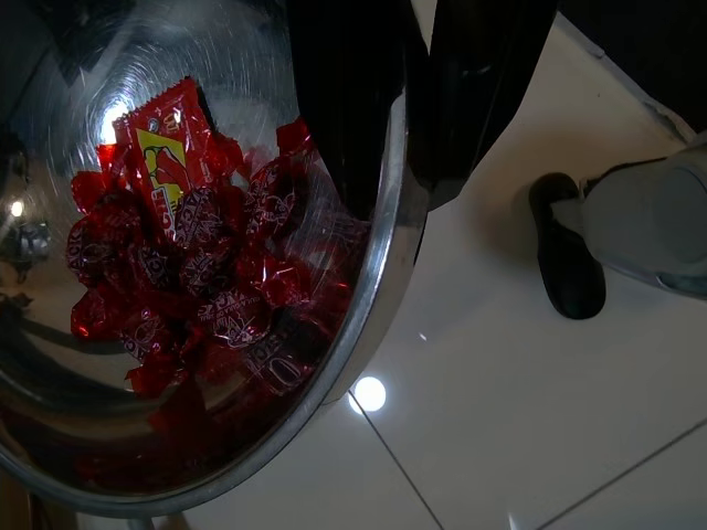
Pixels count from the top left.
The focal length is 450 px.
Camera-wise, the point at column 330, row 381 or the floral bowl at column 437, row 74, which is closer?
I can't answer that: there isn't a floral bowl in the photo.
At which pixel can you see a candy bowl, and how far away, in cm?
column 221, row 277, 13.9 cm
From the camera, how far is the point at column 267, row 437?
Estimated at 8.8 cm.
